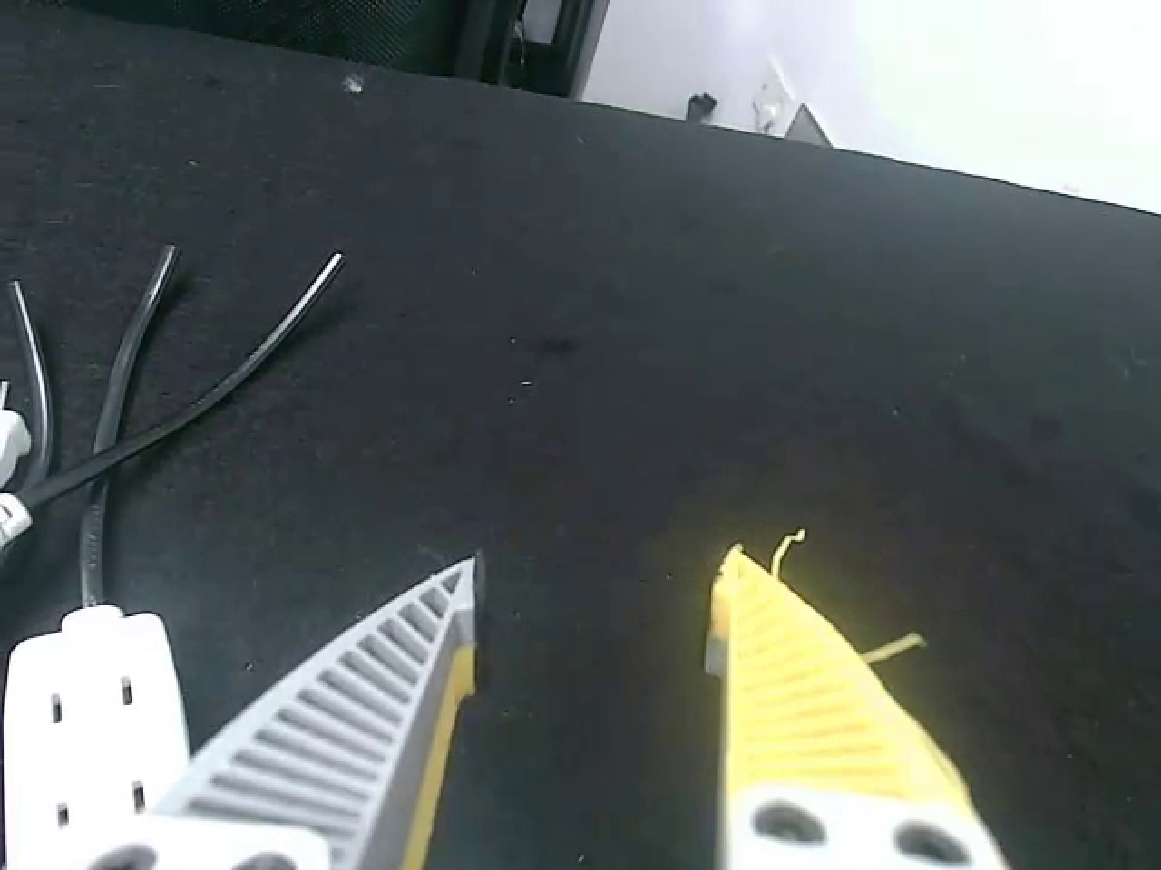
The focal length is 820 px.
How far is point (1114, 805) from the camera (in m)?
0.225
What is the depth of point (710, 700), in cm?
21.9
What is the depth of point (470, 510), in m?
0.242
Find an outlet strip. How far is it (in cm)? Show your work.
Location: (82, 727)
Edge pixels: (97, 606), (97, 820)
Span in the image = 820 - 606 = 214 px
Actual span ~ 4.6 cm
Distance = focal length * actual span / span in the image = 820 * 4.6 / 214 = 17.6 cm
